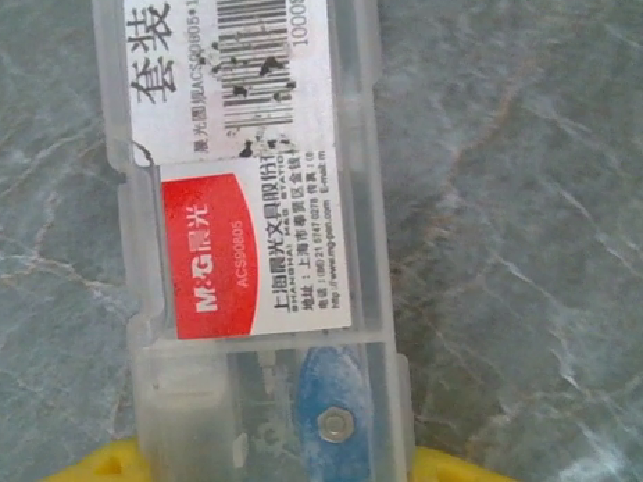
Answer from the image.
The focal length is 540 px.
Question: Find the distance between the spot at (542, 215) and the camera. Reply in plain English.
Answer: The spot at (542, 215) has a depth from the camera of 0.093 m.

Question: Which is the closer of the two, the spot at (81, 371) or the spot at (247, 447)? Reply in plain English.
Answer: Of the spot at (81, 371) and the spot at (247, 447), the shallower in depth is the spot at (247, 447).

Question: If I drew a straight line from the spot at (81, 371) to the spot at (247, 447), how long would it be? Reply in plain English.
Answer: The spot at (247, 447) lies at a distance from the spot at (81, 371) of about 0.041 m.

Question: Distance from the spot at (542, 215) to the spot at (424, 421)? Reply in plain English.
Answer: Measured point to point, the spot at (424, 421) and the spot at (542, 215) are 0.041 m apart.

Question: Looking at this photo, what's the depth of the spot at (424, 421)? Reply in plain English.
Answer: The distance from the camera to the spot at (424, 421) is 0.094 m.

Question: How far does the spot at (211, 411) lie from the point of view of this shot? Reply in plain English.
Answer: The estimated depth of the spot at (211, 411) from the camera is 0.078 m.

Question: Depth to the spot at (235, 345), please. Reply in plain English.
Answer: The camera sees the spot at (235, 345) at a depth of 0.077 m.

